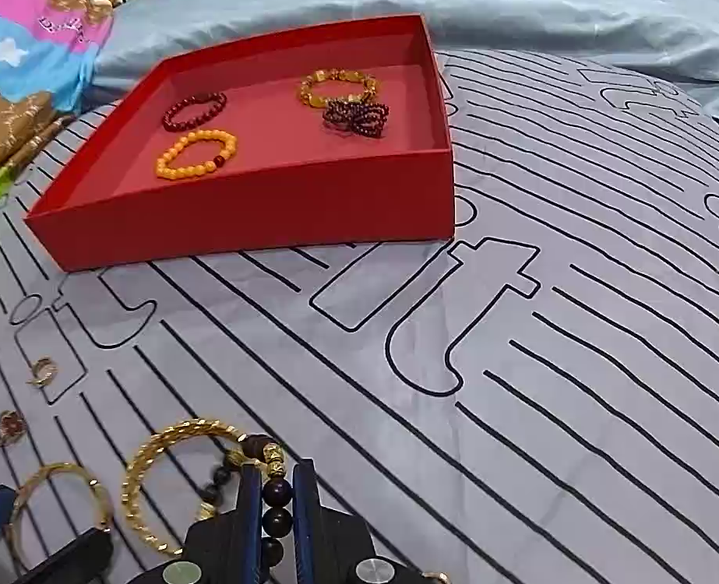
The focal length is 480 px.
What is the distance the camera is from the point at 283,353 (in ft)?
0.671

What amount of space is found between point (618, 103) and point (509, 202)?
0.176m

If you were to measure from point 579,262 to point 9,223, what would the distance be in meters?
0.427

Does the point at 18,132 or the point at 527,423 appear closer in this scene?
the point at 527,423

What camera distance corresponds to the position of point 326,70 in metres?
0.392

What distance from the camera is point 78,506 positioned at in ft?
0.542

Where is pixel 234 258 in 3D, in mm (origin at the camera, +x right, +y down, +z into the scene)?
(-65, -19, 250)

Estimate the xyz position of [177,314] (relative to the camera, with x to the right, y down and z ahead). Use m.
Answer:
(-0.091, 0.010, 0.230)

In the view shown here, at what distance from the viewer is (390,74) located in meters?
0.381

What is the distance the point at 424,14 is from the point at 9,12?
1.929ft

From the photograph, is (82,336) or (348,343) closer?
(348,343)

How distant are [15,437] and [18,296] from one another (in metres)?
0.119

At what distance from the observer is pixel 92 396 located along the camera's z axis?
0.666 ft

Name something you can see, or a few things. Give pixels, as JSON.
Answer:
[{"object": "bracelet", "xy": [276, 515]}, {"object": "small gold ring", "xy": [442, 582]}]

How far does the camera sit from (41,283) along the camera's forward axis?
0.273 metres

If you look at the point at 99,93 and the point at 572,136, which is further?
the point at 99,93

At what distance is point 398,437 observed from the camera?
0.172 metres

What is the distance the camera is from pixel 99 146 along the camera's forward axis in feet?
1.005
